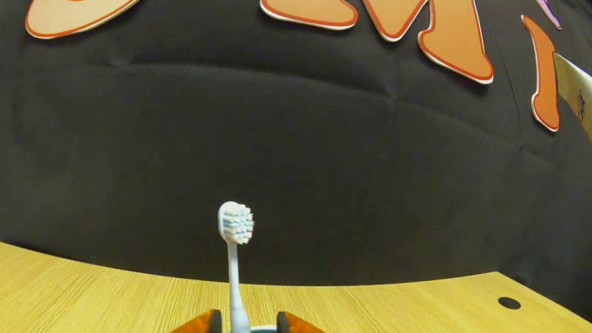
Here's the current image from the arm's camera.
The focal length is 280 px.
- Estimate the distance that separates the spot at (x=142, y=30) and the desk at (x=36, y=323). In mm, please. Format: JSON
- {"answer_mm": 426}
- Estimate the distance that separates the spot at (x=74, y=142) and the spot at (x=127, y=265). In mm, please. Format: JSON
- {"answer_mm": 221}
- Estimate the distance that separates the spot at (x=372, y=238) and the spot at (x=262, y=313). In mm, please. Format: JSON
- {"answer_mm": 203}
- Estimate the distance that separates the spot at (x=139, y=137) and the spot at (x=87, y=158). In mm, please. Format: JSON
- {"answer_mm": 86}
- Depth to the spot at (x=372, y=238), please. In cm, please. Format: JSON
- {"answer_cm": 39.6}
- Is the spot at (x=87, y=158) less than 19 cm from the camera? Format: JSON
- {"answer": false}
